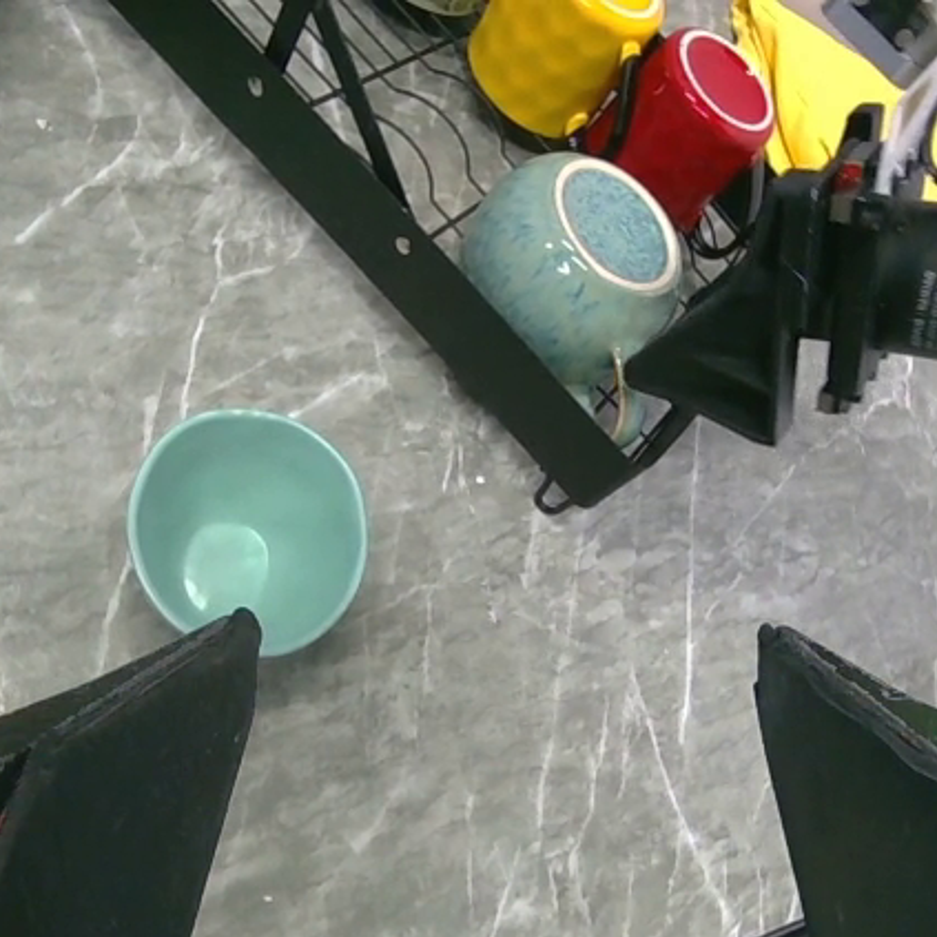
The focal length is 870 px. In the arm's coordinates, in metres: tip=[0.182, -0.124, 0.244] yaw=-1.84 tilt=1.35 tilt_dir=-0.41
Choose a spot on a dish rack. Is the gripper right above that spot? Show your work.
Dish rack: pixel (357, 105)
Going straight down, the gripper lands at: (197, 795)
Offset right in the image ~ -0.002 m
Offset up in the image ~ 0.281 m
Image right, in the arm's axes = (cos(yaw), sin(yaw)) = (cos(-1.84), sin(-1.84)) = (-0.266, -0.964)
Image up, in the arm's axes = (-sin(yaw), cos(yaw)) = (0.964, -0.266)
Move = offset right * image right + offset up * image up = -0.002 * (-0.266, -0.964) + 0.281 * (0.964, -0.266) = (0.271, -0.073) m
Target = tip + move = (0.182, -0.124) + (0.271, -0.073) = (0.453, -0.197) m
Distance to move = sqrt(0.271**2 + (-0.073)**2) = 0.281 m
Lined up (within 0.02 m)? 0.281 >= 0.02, so no
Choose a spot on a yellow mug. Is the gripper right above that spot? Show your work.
Yellow mug: pixel (546, 56)
Going straight down, the gripper lands at: (197, 795)
Offset right in the image ~ 0.099 m
Offset up in the image ~ 0.397 m
Image right, in the arm's axes = (cos(yaw), sin(yaw)) = (cos(-1.84), sin(-1.84)) = (-0.266, -0.964)
Image up, in the arm's axes = (-sin(yaw), cos(yaw)) = (0.964, -0.266)
Move = offset right * image right + offset up * image up = 0.099 * (-0.266, -0.964) + 0.397 * (0.964, -0.266) = (0.356, -0.201) m
Target = tip + move = (0.182, -0.124) + (0.356, -0.201) = (0.538, -0.325) m
Distance to move = sqrt(0.356**2 + (-0.201)**2) = 0.409 m
Lined up (within 0.02 m)? 0.409 >= 0.02, so no
